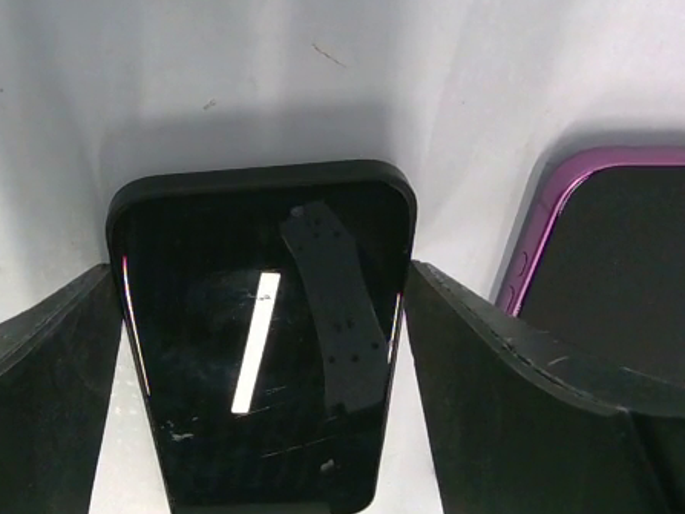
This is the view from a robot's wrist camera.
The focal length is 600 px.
the purple phone at <653, 250> sideways correction = 10.4 centimeters right
the purple phone at <653, 250> ahead of fingertips along the gripper's axis = 1.0 centimeters
